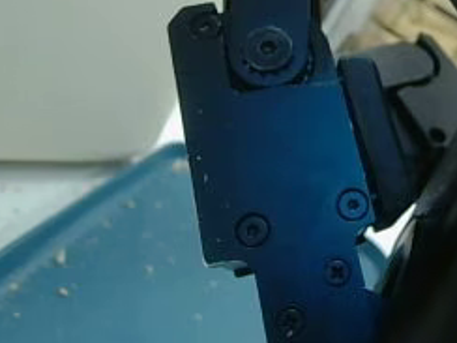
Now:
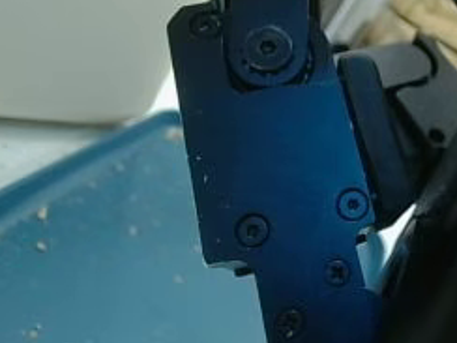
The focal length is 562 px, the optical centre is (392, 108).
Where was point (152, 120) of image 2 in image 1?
[159, 154]
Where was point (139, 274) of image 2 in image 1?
[160, 314]
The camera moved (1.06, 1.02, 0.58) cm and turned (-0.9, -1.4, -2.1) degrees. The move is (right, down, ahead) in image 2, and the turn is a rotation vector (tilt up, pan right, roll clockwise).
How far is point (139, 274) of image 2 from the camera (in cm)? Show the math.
Match in image 1: (160, 314)
Lens distortion: small
Corrected for the turn = (160, 314) rotated by (0.9, 1.4, 2.1) degrees = (170, 294)
Shift in x = 170 - 139 = 31 px
Pixels from centre = 170 - 392 = -222 px
Depth = (focal length × move right - pixels from centre × move ahead) / shift = (562 × 1.06 - (-222) × 0.58) / 31 = (595.72 - (-128.76)) / 31 = 724.48 / 31 = 23.4 cm
